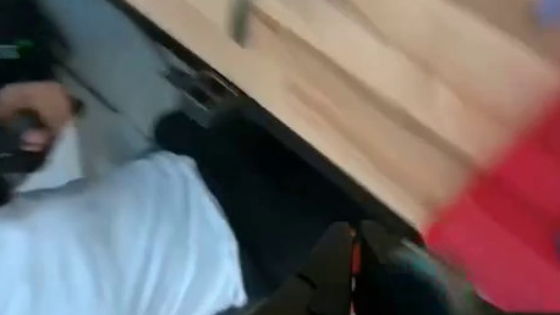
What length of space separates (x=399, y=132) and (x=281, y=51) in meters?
0.13

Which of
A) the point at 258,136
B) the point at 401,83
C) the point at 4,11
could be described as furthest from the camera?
the point at 4,11

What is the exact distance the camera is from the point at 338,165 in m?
0.39

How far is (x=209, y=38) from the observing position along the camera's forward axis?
432mm

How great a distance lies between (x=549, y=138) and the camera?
10.08 inches

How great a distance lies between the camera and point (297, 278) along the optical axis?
0.07 m

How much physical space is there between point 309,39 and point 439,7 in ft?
0.38

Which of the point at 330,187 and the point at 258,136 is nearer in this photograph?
the point at 330,187

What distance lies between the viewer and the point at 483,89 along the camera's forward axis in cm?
27.1

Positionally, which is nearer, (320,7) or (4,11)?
(320,7)

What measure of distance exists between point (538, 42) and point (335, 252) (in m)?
0.23

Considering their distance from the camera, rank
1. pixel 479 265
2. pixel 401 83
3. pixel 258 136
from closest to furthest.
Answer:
pixel 401 83 < pixel 479 265 < pixel 258 136

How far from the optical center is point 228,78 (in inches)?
17.38

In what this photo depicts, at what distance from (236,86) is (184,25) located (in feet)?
0.29

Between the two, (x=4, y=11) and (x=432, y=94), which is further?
(x=4, y=11)

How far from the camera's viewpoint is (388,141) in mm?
342

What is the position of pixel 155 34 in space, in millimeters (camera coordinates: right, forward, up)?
(-144, 488, 144)

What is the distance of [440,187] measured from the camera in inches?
12.88

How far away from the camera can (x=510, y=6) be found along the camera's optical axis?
0.787 feet

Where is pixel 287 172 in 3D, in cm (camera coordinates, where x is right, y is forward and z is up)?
(1.0, 45.1, -1.8)

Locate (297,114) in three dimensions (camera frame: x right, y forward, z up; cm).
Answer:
(1.9, 39.7, 4.3)

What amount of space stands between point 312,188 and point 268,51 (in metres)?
0.15

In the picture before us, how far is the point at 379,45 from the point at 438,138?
0.09 metres
